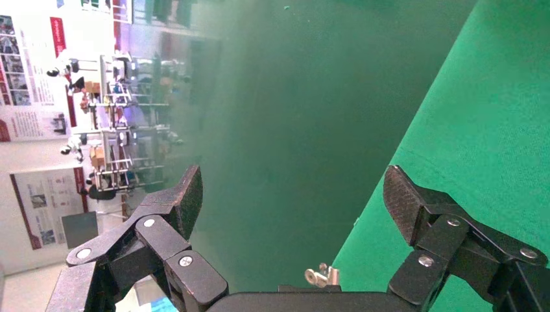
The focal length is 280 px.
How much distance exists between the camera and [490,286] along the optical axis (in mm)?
97

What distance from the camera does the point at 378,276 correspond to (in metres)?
0.376

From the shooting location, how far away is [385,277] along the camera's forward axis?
1.203ft

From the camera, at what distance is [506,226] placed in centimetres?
24.3

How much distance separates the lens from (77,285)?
3.09 inches

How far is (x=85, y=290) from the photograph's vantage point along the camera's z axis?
77 mm
